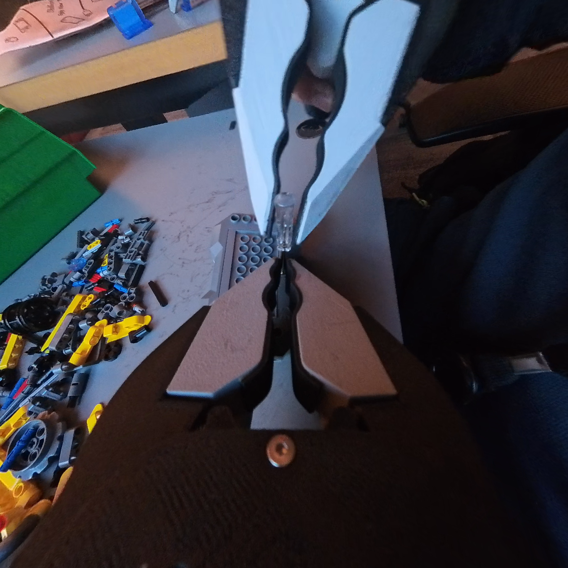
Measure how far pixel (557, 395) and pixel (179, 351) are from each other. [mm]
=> approx 153 mm
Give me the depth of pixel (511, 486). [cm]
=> Roughly 11.4 cm from the viewpoint.
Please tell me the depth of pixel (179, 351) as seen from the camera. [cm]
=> 7.6 cm from the camera.
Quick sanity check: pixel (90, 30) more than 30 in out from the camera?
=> No
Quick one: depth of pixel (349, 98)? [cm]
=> About 10.0 cm from the camera.
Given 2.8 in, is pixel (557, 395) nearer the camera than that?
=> No
